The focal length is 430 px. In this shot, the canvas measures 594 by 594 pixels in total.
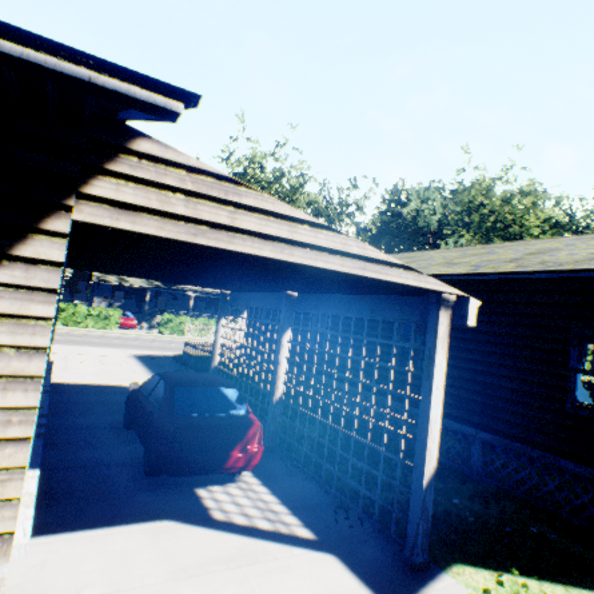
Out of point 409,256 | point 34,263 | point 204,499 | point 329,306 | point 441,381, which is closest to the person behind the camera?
point 34,263

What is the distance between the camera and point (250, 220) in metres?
4.37

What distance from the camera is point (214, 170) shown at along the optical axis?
4184 millimetres

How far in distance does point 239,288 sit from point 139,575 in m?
7.71

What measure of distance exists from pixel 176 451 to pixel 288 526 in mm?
2190

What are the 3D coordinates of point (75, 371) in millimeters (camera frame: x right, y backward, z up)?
(-8446, -17207, -2831)

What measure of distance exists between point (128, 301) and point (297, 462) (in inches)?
1945

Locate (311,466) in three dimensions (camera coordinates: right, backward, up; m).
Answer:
(0.32, -8.50, -3.30)

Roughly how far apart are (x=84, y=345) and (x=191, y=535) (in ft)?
73.4

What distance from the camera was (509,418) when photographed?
8966 millimetres

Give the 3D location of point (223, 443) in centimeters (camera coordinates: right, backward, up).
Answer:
(-124, -767, -254)

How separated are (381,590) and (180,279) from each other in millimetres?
8005

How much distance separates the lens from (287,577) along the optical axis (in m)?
5.35

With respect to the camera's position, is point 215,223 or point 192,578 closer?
point 215,223

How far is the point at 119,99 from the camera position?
2.75 m

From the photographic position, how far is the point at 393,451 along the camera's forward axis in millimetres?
11016

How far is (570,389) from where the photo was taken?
311 inches

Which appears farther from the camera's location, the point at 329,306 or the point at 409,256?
the point at 409,256

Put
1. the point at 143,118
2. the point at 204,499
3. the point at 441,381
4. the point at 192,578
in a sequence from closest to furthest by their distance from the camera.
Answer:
the point at 143,118 → the point at 192,578 → the point at 441,381 → the point at 204,499

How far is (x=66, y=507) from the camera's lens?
6.55 meters

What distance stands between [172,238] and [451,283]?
8.53 meters

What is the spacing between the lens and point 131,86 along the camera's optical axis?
2.68 meters
